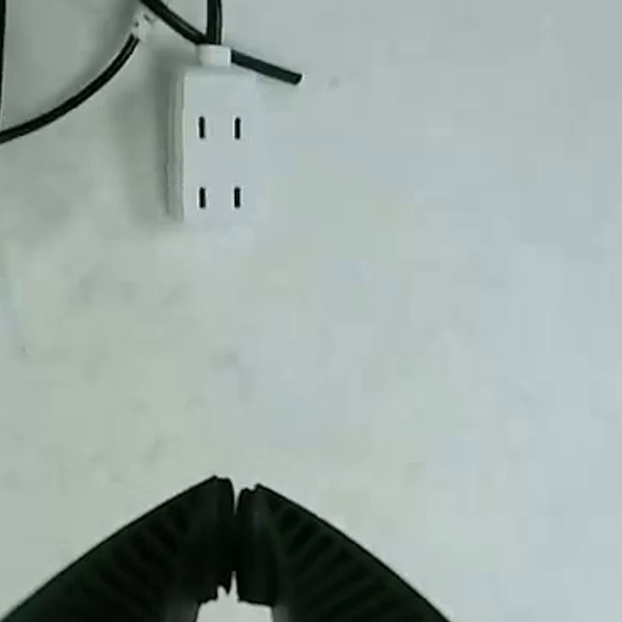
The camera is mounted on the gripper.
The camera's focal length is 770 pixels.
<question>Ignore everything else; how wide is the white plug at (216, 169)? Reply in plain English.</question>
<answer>The width of the white plug at (216, 169) is 3.3 centimeters.</answer>
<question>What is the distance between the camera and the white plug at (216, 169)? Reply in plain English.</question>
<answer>In camera coordinates, the white plug at (216, 169) has a depth of 28.6 centimeters.</answer>
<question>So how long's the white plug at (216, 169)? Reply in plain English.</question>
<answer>Taking its longest dimension, the white plug at (216, 169) measures about 6.4 centimeters.</answer>
